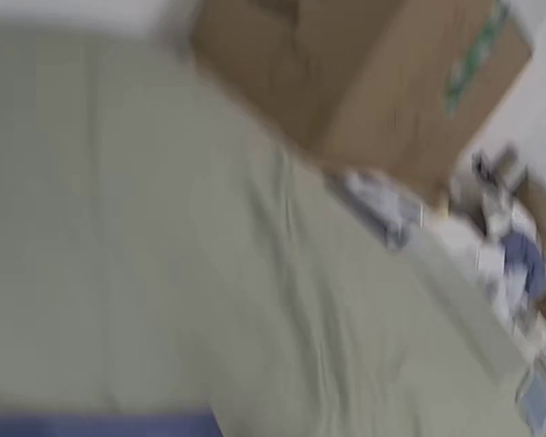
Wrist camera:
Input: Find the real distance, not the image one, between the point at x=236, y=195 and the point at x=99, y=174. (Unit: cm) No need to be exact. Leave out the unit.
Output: 18
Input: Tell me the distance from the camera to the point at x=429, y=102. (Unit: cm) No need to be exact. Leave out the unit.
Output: 75
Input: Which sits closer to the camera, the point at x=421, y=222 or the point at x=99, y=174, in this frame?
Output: point at x=99, y=174
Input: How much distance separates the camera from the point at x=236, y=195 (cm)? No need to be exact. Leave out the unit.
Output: 50
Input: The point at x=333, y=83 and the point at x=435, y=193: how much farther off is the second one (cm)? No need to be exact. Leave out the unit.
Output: 38
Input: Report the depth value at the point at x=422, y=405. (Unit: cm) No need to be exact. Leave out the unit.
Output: 38
